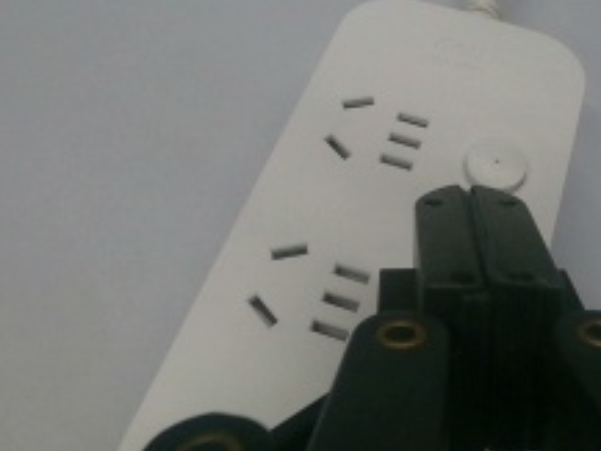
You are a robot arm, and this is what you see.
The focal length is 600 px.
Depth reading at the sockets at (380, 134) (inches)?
approximately 5.5 in
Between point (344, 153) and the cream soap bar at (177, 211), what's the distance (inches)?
not in the image
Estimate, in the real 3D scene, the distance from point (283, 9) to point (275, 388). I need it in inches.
approximately 5.3 in
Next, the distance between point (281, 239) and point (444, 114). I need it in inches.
approximately 1.9 in
